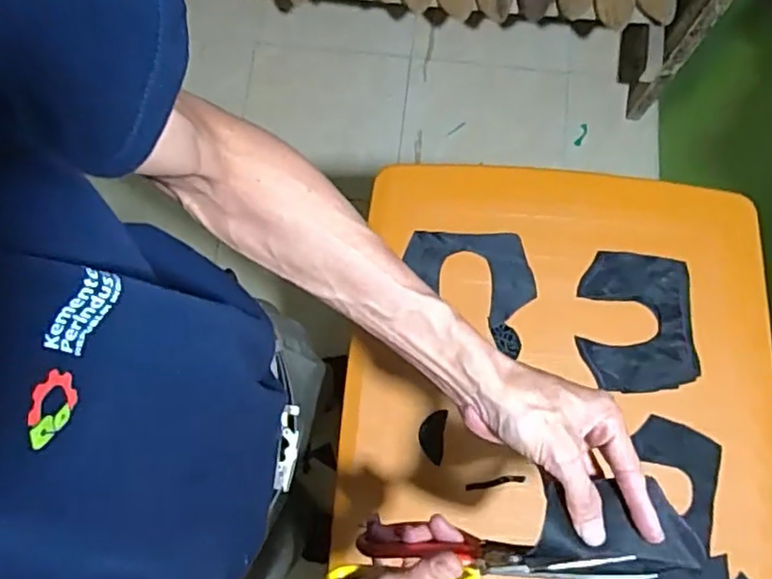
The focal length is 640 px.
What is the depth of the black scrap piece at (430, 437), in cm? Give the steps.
Edges: (440, 409), (436, 466)
Actual size ≈ 6.4 cm
Size in pixels = √((440 − 436)² + (466 − 409)²) = 57 px
Depth = focal length × actual size ÷ size in pixels = 640 × 6.4 ÷ 57 = 71.9 cm
